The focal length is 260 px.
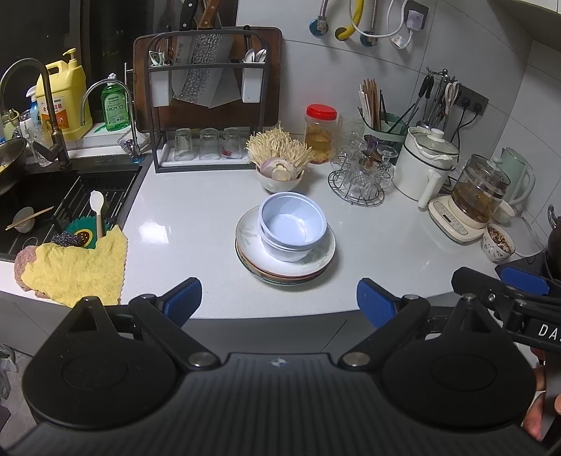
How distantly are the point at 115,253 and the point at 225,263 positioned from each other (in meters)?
0.23

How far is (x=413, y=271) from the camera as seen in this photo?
1.745ft

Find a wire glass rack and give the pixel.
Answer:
(361, 175)

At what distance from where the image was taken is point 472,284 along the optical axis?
141 millimetres

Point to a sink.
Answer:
(53,203)

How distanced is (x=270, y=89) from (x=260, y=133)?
160 mm

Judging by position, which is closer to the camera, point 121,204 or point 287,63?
point 121,204

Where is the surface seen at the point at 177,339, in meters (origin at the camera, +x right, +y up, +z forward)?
(-0.030, -0.035, 0.067)

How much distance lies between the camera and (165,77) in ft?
1.68

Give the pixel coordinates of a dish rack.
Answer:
[207, 105]

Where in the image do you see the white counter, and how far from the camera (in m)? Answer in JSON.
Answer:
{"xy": [196, 218], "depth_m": 0.568}

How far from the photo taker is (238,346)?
0.45 meters

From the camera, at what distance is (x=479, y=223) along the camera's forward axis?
0.61m

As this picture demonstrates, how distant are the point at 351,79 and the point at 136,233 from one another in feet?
2.45

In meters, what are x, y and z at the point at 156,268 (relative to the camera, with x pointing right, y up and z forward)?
(-0.232, -0.091, 0.453)

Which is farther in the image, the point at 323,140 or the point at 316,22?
the point at 323,140

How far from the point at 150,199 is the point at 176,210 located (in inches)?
3.36

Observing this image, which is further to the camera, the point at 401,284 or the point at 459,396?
the point at 401,284

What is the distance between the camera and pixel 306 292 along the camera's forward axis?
46.4 cm

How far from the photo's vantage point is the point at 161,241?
503 mm

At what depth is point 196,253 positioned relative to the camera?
49.5 centimetres
